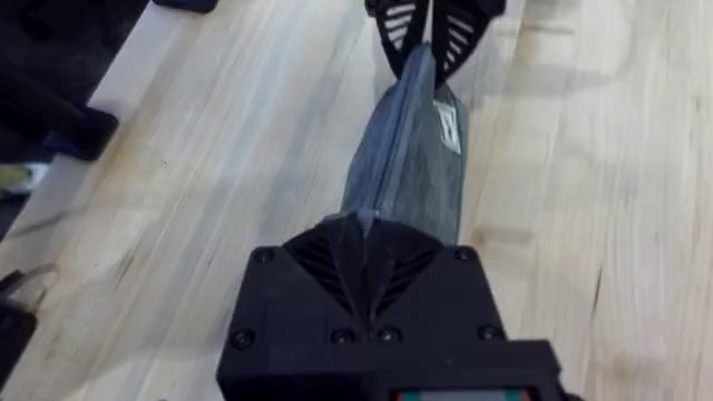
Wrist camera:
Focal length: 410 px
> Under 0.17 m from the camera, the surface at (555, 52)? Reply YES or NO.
NO
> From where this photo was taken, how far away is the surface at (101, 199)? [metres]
roughly 0.336 m
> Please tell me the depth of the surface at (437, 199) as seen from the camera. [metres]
roughly 0.236 m
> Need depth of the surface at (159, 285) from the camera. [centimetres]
roughly 30.7 cm
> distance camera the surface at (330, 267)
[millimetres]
roughly 143 mm
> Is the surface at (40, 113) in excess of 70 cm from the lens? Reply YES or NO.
NO
